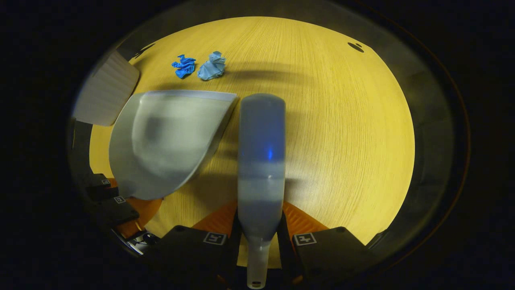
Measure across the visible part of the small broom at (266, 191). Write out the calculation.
Real span ~ 3.6 cm
Edge pixels: (237, 191), (284, 192)
Apparent span = sqrt((284 - 237)**2 + (192 - 191)**2) = 47 px
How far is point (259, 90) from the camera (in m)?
0.156
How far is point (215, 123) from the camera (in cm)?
15.0
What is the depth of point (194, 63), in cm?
17.0
